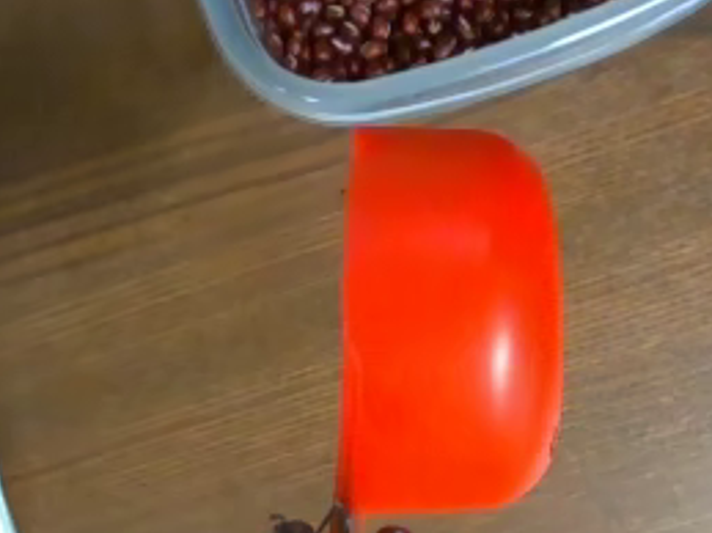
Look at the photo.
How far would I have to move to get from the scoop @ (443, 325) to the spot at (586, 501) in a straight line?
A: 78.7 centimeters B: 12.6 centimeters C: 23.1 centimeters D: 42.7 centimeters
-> C
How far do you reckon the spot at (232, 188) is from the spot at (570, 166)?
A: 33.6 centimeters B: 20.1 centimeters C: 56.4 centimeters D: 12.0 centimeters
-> D
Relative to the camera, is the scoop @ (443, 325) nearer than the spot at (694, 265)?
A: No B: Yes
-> B
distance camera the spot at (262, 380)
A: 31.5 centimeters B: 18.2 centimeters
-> A
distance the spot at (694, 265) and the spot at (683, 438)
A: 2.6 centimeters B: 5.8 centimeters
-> B
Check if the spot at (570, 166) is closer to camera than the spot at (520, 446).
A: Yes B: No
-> B
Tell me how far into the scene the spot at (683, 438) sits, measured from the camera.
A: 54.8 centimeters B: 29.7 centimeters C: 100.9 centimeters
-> B
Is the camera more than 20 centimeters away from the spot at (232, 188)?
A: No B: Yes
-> B
